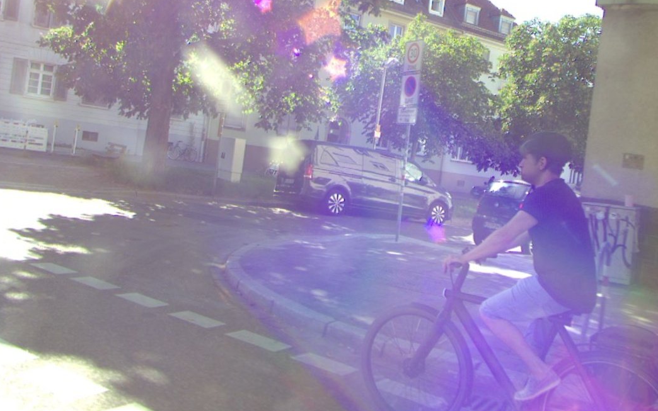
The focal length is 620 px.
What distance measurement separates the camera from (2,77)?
29.9 metres

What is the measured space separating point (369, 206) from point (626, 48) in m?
8.74

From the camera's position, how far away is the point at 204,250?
8944 mm

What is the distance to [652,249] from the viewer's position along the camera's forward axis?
28.3ft

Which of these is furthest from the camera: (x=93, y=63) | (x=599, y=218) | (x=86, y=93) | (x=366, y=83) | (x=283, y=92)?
(x=366, y=83)

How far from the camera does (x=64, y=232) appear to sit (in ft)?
29.4

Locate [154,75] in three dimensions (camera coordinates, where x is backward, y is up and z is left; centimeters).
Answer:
(-1759, 355, 490)

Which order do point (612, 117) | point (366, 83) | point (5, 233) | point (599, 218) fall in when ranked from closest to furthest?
1. point (599, 218)
2. point (5, 233)
3. point (612, 117)
4. point (366, 83)

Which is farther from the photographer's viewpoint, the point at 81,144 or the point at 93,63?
the point at 81,144

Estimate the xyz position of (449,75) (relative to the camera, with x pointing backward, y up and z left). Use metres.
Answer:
(-22.73, 4.67, -4.49)

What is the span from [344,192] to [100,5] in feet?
24.2

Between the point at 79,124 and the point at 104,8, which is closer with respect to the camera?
the point at 104,8

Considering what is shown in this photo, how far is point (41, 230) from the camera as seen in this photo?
9015 mm

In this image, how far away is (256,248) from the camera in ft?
31.9

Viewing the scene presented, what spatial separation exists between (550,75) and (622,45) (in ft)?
64.0

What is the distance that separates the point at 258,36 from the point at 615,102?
476 inches

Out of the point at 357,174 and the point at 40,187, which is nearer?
the point at 40,187

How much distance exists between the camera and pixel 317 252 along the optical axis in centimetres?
959

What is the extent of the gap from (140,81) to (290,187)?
5.09m

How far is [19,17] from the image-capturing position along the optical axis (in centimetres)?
2987

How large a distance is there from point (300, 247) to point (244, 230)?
166cm

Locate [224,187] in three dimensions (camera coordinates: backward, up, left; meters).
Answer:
(-18.15, 0.54, 3.01)

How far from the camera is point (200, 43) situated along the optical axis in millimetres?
17236
